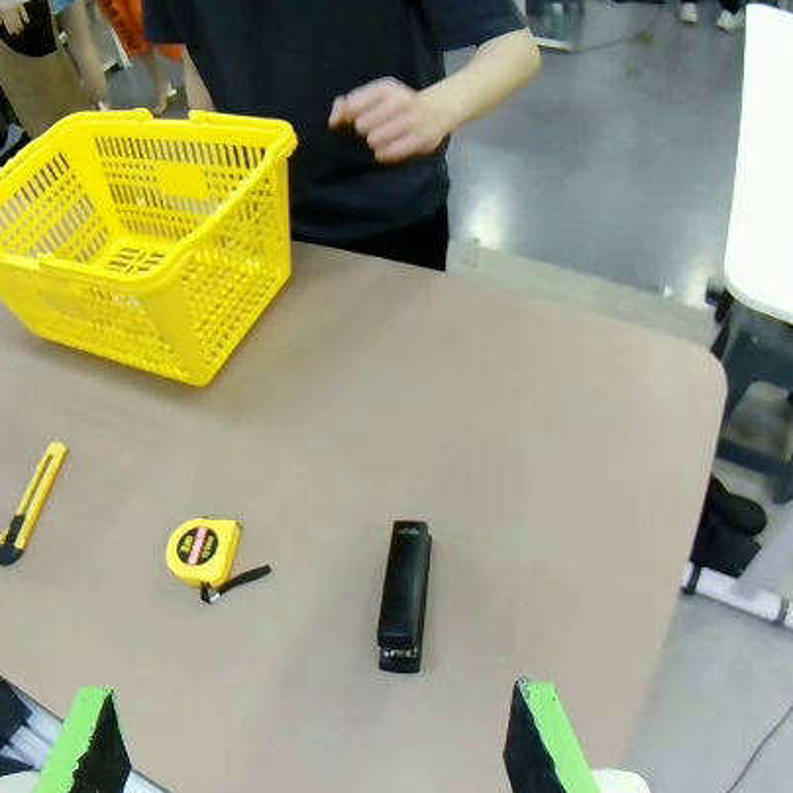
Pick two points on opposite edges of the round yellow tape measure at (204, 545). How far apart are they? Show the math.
Physical size ≈ 7.3 cm
Edge pixels: (188, 522), (233, 588)
Size in the image = √((233 − 188)² + (588 − 522)²) = 80 px
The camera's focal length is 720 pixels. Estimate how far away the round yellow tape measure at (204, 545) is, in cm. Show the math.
Distance = focal length × physical size / size in the image = 720 × 7.3 / 80 = 65.7 cm
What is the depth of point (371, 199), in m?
0.90
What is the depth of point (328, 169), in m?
0.88
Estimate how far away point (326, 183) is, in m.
0.89
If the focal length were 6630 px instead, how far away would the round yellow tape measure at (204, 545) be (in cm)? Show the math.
Distance = focal length × physical size / size in the image = 6630 × 7.3 / 80 = 605.0 cm
